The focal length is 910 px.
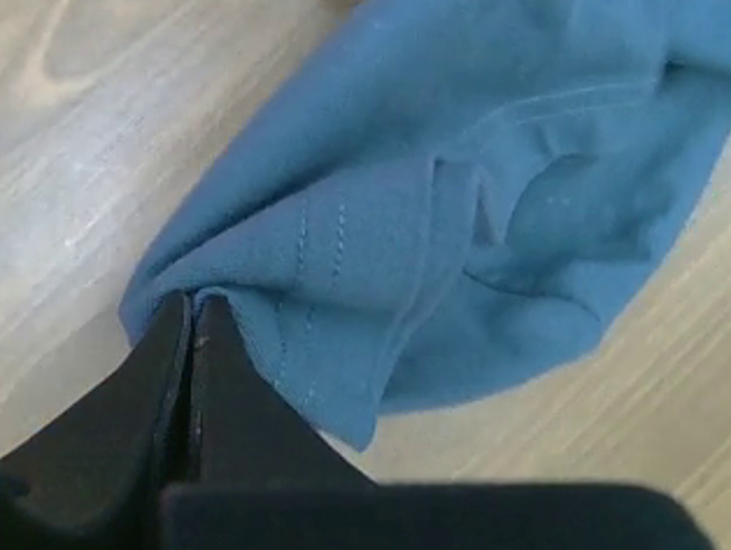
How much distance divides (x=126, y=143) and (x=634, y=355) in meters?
0.168

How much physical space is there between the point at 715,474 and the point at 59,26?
24.4 centimetres

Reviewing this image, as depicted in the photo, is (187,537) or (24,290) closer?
(187,537)

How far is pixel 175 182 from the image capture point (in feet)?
0.871

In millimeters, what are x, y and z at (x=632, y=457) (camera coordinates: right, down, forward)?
(81, 56, 300)

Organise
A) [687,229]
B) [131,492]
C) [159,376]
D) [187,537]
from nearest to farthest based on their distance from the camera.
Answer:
[187,537], [131,492], [159,376], [687,229]

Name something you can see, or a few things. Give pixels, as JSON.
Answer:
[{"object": "hem", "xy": [322, 285]}]

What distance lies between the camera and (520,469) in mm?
295

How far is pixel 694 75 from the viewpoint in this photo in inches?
10.53

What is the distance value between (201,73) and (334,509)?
0.243m

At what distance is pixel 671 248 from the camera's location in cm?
29.3

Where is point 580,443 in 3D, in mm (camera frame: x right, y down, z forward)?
(65, 51, 297)

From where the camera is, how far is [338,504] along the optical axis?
1.32 inches

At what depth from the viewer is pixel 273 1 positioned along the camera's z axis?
26.2 cm

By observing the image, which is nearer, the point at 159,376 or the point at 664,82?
the point at 159,376

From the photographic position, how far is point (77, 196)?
26.1 centimetres

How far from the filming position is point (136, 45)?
10.14 inches
